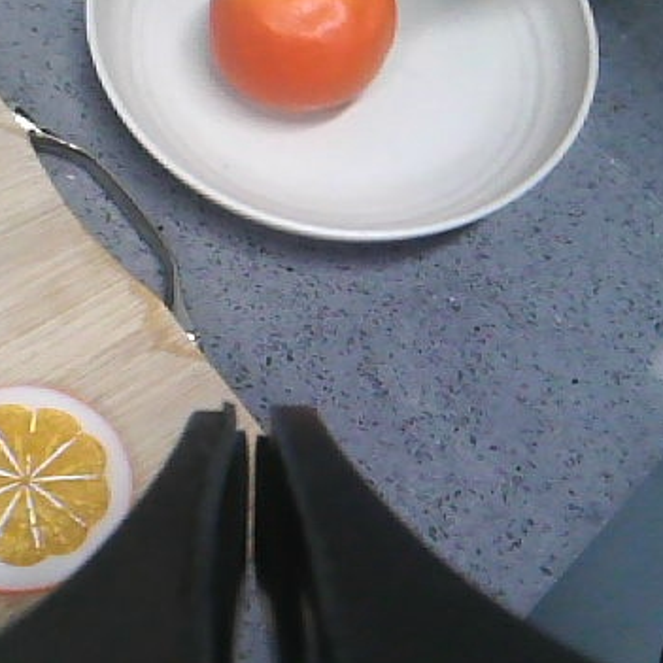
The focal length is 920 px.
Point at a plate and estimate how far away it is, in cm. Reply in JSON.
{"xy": [475, 104], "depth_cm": 39.0}
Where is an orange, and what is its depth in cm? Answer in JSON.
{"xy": [303, 10], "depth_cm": 32.6}
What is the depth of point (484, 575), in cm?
29.1
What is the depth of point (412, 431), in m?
0.313
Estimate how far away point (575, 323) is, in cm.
35.4
